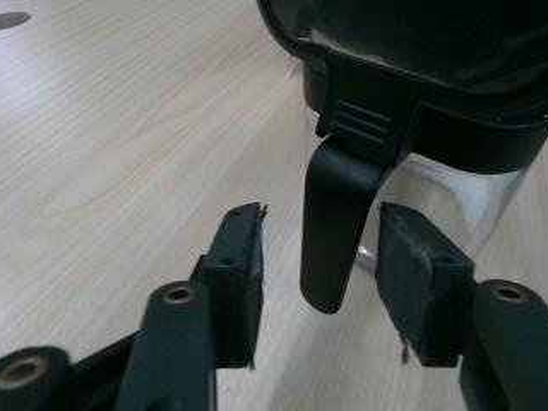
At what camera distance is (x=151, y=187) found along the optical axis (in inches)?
7.78

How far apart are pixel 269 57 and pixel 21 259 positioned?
0.704 ft

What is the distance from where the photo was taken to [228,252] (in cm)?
8.0

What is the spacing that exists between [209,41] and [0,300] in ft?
0.80

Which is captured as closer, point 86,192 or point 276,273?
point 276,273

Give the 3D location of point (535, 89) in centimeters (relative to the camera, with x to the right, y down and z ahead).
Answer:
(4.6, -2.0, 6.2)

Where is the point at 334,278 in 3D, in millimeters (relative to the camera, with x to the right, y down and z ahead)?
(16, 19, 97)

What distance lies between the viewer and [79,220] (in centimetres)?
18.5

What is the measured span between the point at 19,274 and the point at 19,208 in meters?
0.04

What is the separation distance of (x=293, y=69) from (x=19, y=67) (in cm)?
21.6

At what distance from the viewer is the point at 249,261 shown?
0.08 m

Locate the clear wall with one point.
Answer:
(458, 206)

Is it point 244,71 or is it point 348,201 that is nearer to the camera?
point 348,201

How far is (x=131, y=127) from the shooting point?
0.23 metres

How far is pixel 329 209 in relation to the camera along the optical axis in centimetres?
8.7

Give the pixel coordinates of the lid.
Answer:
(442, 77)

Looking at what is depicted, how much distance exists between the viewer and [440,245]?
76 mm

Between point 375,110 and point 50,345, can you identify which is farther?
point 50,345

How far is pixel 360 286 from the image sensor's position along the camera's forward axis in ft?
0.49
